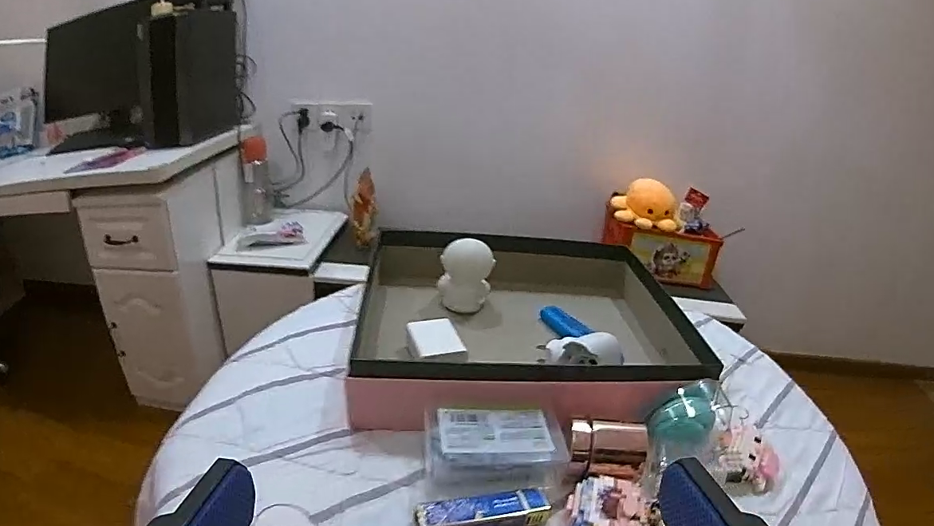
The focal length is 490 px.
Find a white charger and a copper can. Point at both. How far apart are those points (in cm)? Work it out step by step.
White charger: pixel (437, 341), depth ≈ 39.7 cm
Copper can: pixel (608, 446), depth ≈ 29.4 cm
Difference in the image plane ≈ 12.8 cm
Depth difference = 39.7 − 29.4 = 10.3 cm
Straight-line distance = √(difference in the image plane² + depth difference²) = √(12.8² + 10.3²) = 16.4 cm
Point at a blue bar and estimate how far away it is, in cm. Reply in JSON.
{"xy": [485, 514], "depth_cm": 26.9}
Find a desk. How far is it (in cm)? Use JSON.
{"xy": [66, 195], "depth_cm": 92.0}
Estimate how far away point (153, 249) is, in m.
1.00
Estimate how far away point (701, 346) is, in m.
0.37
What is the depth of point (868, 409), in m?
1.47
